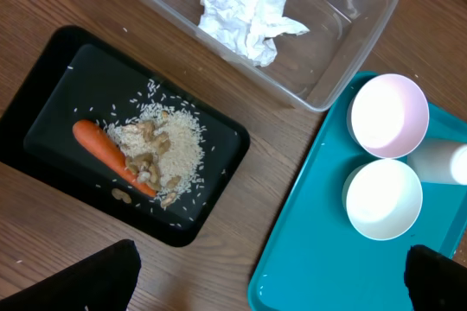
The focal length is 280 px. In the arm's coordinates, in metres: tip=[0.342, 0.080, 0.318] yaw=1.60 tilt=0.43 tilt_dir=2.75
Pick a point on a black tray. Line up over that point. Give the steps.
Black tray: at (85, 77)
Where the gripper would land: (232, 165)
Offset right in the picture ~ -0.195 m
Offset up in the picture ~ 0.120 m
Picture right, in the arm's axes = (cos(yaw), sin(yaw)) = (cos(1.60), sin(1.60)) = (-0.029, 1.000)
Picture up, in the arm's axes = (-sin(yaw), cos(yaw)) = (-1.000, -0.029)
Move = offset right * picture right + offset up * picture up = -0.195 * (-0.029, 1.000) + 0.120 * (-1.000, -0.029) = (-0.114, -0.198) m
New position = tip + move = (0.342, 0.080) + (-0.114, -0.198) = (0.228, -0.118) m
Length of the move = sqrt((-0.114)**2 + (-0.198)**2) = 0.228 m
Lined up before moving (within 0.02 m)? 0.228 >= 0.02, so no
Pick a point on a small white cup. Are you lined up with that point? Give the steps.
Small white cup: at (382, 188)
Where the gripper would land: (232, 165)
Offset right in the picture ~ 0.233 m
Offset up in the picture ~ -0.037 m
Picture right, in the arm's axes = (cos(yaw), sin(yaw)) = (cos(1.60), sin(1.60)) = (-0.029, 1.000)
Picture up, in the arm's axes = (-sin(yaw), cos(yaw)) = (-1.000, -0.029)
Move = offset right * picture right + offset up * picture up = 0.233 * (-0.029, 1.000) + (-0.037) * (-1.000, -0.029) = (0.030, 0.234) m
New position = tip + move = (0.342, 0.080) + (0.030, 0.234) = (0.372, 0.314) m
Length of the move = sqrt(0.030**2 + 0.234**2) = 0.236 m
Lined up (within 0.02 m)? 0.236 >= 0.02, so no
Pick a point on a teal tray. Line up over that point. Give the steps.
Teal tray: at (327, 269)
Where the gripper would land: (232, 165)
Offset right in the picture ~ 0.151 m
Offset up in the picture ~ -0.168 m
Picture right, in the arm's axes = (cos(yaw), sin(yaw)) = (cos(1.60), sin(1.60)) = (-0.029, 1.000)
Picture up, in the arm's axes = (-sin(yaw), cos(yaw)) = (-1.000, -0.029)
Move = offset right * picture right + offset up * picture up = 0.151 * (-0.029, 1.000) + (-0.168) * (-1.000, -0.029) = (0.164, 0.156) m
New position = tip + move = (0.342, 0.080) + (0.164, 0.156) = (0.506, 0.236) m
Length of the move = sqrt(0.164**2 + 0.156**2) = 0.226 m
Lined up before moving (within 0.02 m)? 0.226 >= 0.02, so no
